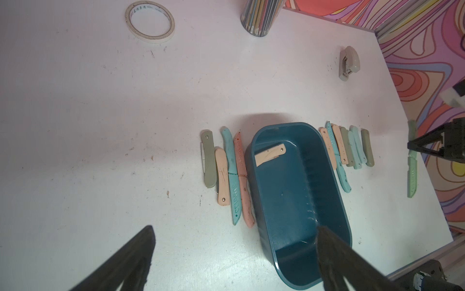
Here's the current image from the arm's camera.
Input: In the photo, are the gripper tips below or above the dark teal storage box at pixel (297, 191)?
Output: Below.
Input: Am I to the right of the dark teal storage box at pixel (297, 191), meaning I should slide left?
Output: No.
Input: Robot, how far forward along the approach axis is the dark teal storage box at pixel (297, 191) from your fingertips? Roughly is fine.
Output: 20 cm.
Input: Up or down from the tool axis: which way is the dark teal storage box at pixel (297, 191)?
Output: Down.
